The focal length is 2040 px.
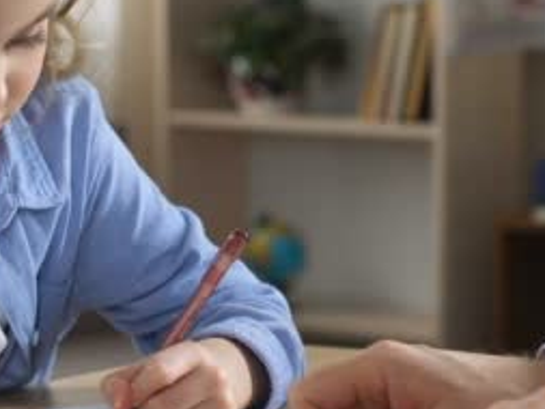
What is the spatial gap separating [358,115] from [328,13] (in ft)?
0.88

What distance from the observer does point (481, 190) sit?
4.63 meters

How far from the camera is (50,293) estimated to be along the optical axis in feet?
5.94

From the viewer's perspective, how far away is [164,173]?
4.91 metres

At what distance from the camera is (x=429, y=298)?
16.4 ft

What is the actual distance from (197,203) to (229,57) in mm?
415

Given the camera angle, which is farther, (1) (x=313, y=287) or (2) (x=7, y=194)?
(1) (x=313, y=287)

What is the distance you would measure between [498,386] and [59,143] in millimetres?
613

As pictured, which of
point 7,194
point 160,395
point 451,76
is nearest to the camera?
point 160,395

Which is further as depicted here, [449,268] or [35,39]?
[449,268]

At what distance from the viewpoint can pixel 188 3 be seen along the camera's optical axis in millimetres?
4925

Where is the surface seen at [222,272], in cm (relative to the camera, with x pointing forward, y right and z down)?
(155, -4, 5)

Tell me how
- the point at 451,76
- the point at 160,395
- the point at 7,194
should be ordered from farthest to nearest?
the point at 451,76 > the point at 7,194 > the point at 160,395

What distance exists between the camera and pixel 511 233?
175 inches

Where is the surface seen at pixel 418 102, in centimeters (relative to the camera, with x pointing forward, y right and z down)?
(459, 33, -23)

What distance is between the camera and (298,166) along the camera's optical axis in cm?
514

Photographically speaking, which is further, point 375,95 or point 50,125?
point 375,95

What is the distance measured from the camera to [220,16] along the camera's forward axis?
196 inches

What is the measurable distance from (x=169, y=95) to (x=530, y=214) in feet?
3.04

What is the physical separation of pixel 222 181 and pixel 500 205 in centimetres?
75

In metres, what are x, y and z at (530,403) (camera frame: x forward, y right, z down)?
(1.10, 0.14, 0.11)

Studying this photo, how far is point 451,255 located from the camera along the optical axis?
4.56m

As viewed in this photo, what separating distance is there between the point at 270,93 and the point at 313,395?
3.48 m
